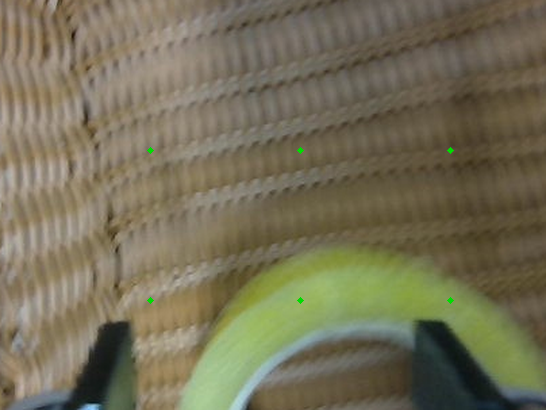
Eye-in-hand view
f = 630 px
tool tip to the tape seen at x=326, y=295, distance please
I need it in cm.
2.0 cm
